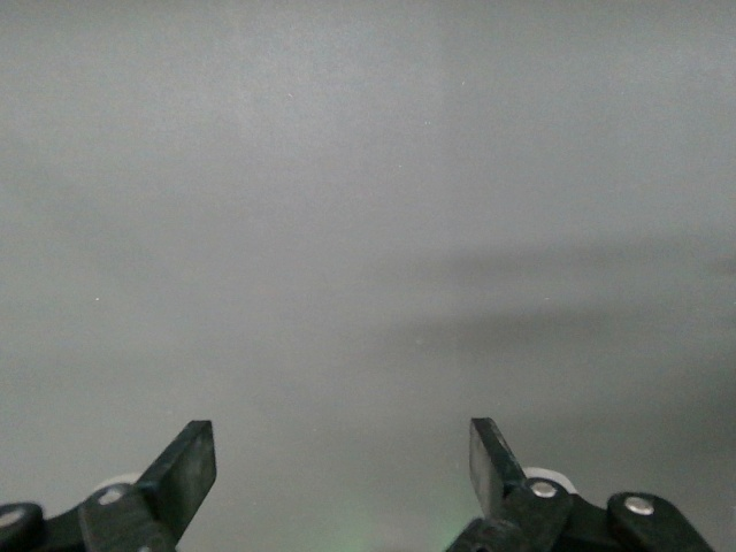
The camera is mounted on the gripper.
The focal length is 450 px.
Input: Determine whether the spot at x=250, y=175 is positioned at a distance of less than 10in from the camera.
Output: no
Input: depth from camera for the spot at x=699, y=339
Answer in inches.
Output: 20.4
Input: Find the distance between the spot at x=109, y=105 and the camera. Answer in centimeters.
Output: 48.1
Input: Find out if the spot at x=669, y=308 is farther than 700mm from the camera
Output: no
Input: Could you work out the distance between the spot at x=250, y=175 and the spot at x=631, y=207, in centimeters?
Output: 42.0
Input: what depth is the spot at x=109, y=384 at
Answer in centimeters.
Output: 57.6
